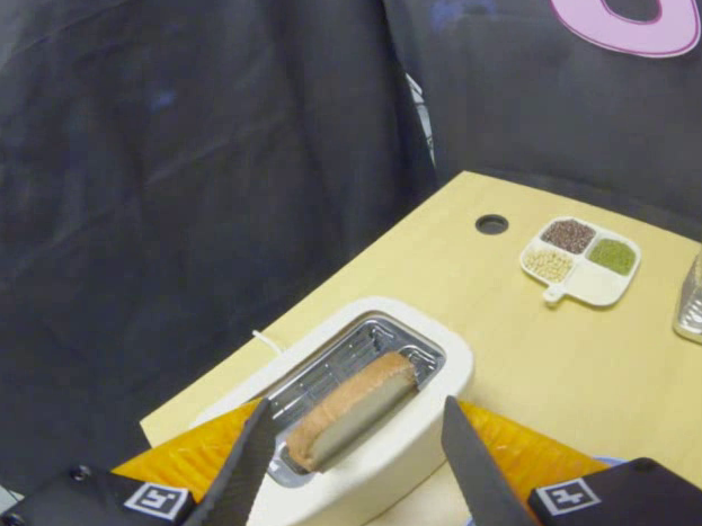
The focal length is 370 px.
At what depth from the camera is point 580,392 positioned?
1.064ft

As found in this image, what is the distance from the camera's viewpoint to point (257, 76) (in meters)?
0.554

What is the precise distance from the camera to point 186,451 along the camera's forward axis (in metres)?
0.095

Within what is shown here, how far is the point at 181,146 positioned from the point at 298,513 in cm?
59.6

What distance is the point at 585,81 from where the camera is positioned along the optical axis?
0.448 m

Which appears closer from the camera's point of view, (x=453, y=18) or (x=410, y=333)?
(x=410, y=333)

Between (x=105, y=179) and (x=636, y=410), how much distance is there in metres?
0.804

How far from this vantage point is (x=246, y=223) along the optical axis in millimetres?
668

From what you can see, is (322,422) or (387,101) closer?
(322,422)

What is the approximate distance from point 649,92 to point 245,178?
714mm

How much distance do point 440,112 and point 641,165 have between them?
1.412ft

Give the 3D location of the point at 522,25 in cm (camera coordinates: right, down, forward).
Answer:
(27.8, -45.6, 44.0)

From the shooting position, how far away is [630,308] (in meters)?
0.380

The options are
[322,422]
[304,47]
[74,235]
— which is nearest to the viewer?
[322,422]

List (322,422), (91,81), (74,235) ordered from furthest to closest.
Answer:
(74,235) → (91,81) → (322,422)

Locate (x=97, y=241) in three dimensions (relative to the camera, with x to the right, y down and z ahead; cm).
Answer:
(-42.4, -4.1, 51.2)

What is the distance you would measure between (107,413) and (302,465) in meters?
0.724

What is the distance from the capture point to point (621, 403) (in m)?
0.294

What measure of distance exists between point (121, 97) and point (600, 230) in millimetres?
795

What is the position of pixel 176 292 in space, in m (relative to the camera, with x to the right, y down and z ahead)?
(-0.327, 0.062, 0.636)

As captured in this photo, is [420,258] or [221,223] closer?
[420,258]

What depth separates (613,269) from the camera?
419 millimetres

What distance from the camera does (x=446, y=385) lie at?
0.688 ft
